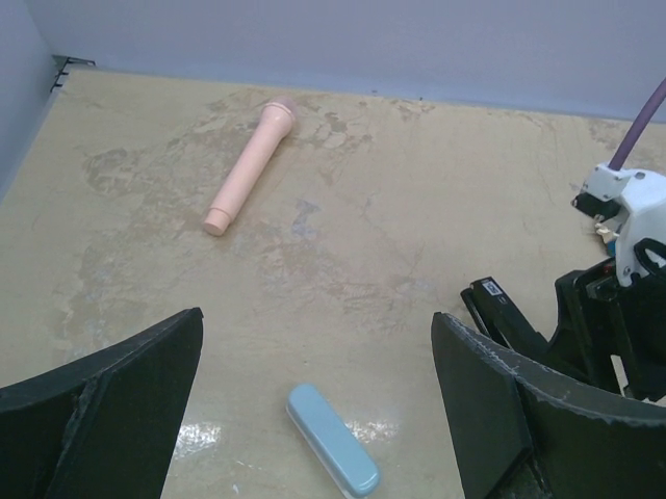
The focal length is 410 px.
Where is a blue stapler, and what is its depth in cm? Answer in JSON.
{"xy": [333, 452], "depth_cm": 32.6}
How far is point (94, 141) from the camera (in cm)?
52.8
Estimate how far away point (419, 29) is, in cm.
61.4
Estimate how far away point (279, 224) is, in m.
0.498
